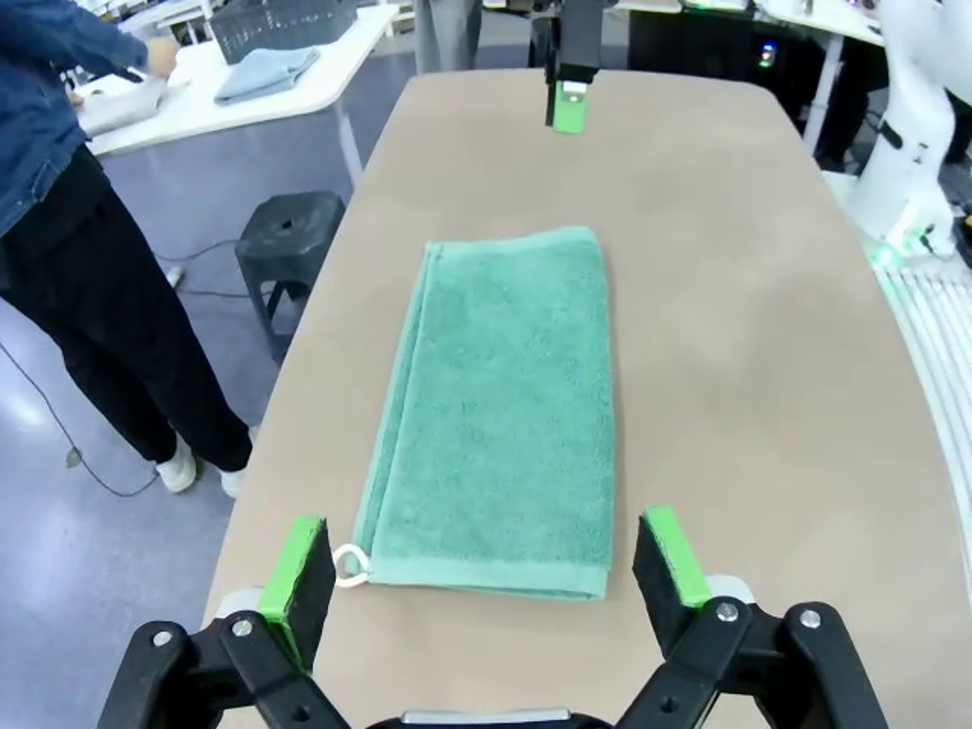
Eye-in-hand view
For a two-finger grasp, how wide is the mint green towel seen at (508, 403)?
About 0.183 m.
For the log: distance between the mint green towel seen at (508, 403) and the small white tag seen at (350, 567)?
About 0.174 m.
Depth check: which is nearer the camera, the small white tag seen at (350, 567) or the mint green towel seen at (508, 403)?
The small white tag.
